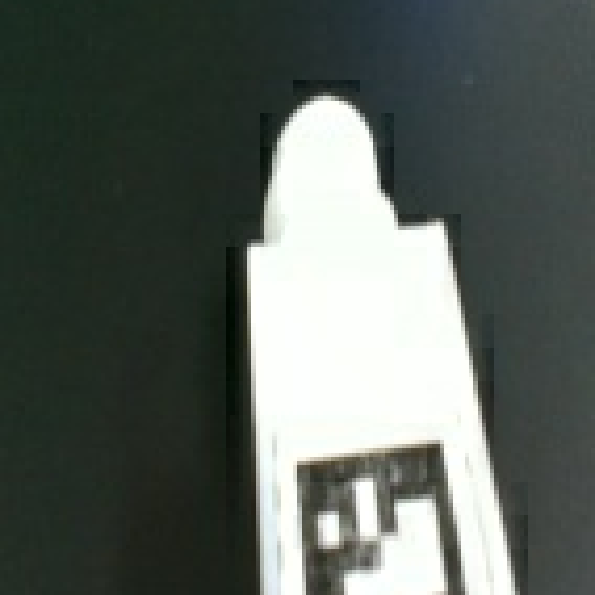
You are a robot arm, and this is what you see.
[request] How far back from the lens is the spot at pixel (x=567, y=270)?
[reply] Estimated at 14.0 centimetres.
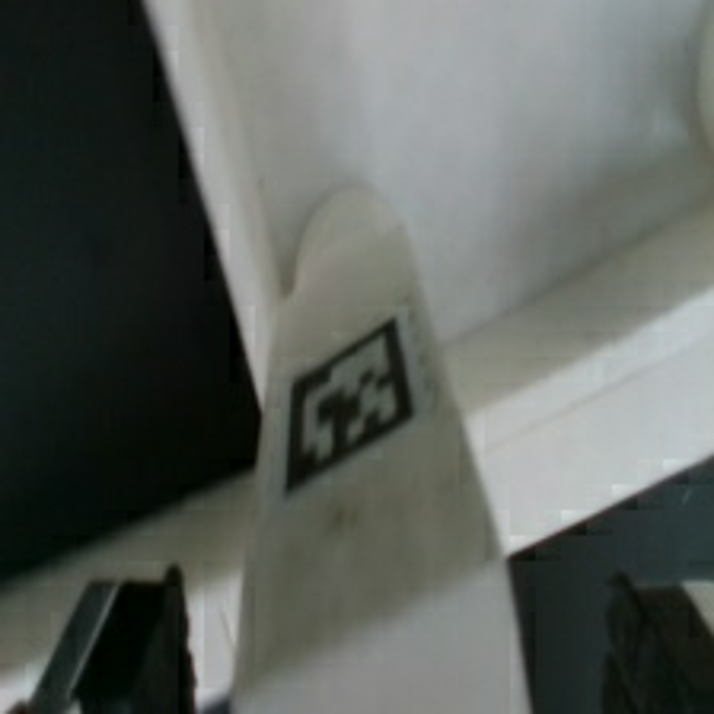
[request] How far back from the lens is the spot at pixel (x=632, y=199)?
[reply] Estimated at 14.4 centimetres.
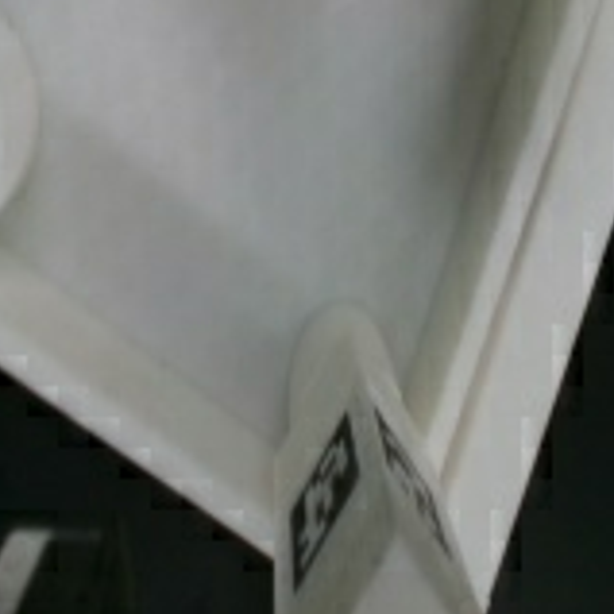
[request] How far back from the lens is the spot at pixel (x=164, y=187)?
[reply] Estimated at 18.4 centimetres.
